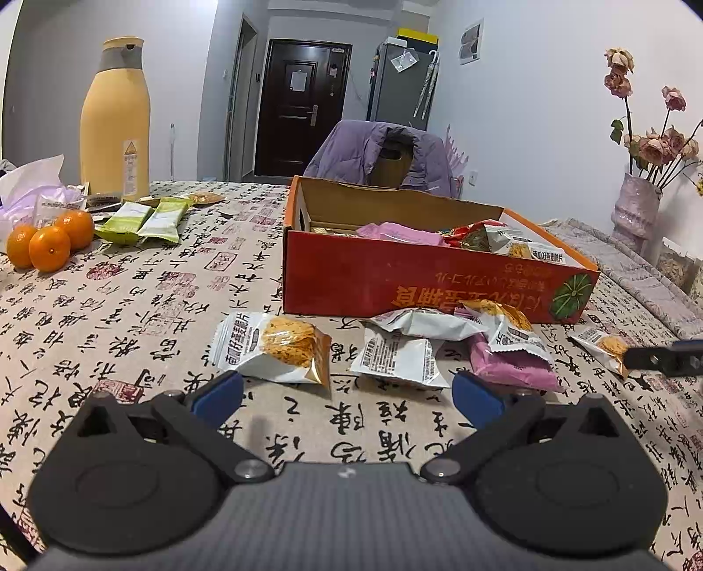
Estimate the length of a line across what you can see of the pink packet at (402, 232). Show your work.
Real span ≈ 9.1 cm
Opposite edges: (360, 227), (442, 238)
Span in the image = √((442 - 360)² + (238 - 227)²) = 83 px
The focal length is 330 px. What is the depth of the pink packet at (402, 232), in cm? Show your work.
Depth = focal length × real span / span in the image = 330 × 9.1 / 83 = 36.2 cm
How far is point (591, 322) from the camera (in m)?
0.327
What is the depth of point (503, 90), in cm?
144.8
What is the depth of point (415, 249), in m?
0.238
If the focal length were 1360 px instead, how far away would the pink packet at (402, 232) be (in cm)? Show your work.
Depth = focal length × real span / span in the image = 1360 × 9.1 / 83 = 149.1 cm
